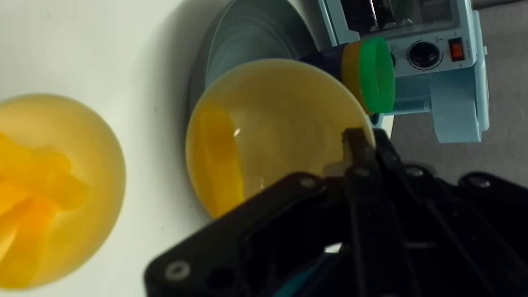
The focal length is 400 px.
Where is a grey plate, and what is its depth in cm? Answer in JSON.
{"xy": [258, 30], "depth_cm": 39.9}
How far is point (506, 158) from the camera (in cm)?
128.9
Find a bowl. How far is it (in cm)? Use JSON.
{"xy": [275, 111], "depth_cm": 17.8}
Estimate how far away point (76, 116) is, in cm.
19.2
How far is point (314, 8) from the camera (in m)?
0.566
